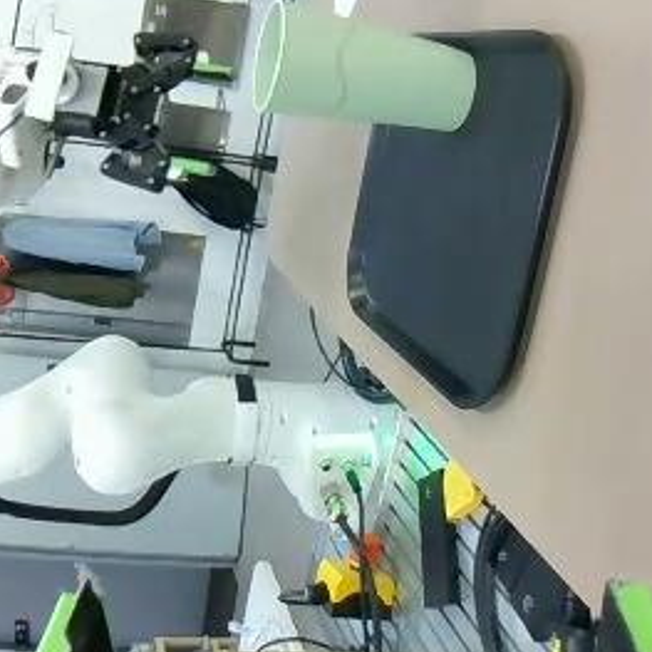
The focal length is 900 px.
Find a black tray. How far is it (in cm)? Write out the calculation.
Position in the image: (457, 204)
Opposite edges: (421, 374), (489, 34)
Size in the image = sqrt((489 - 421)^2 + (374 - 34)^2) = 347 px
True size ≈ 26.4 cm
Distance from the camera = focal length * true size / size in the image = 900 * 26.4 / 347 = 68.5 cm
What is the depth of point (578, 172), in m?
0.528
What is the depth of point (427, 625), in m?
0.992
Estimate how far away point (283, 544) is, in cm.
422.9
